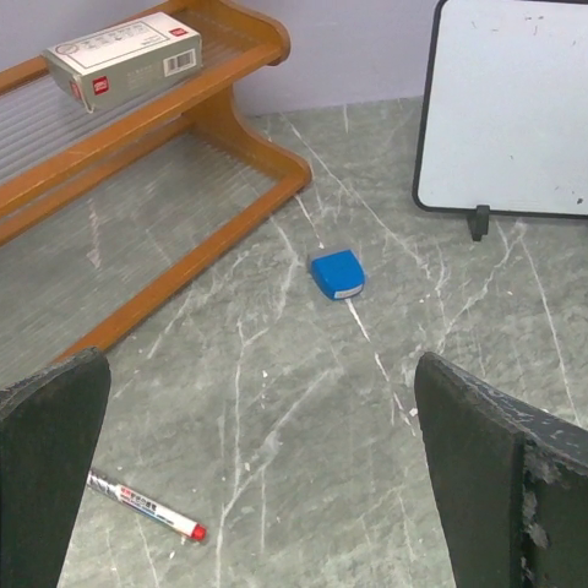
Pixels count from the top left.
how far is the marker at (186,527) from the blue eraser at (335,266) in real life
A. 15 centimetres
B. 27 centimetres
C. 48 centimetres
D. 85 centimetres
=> B.
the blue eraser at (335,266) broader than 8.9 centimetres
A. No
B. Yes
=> A.
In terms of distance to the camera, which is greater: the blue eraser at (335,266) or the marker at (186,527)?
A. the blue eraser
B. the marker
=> A.
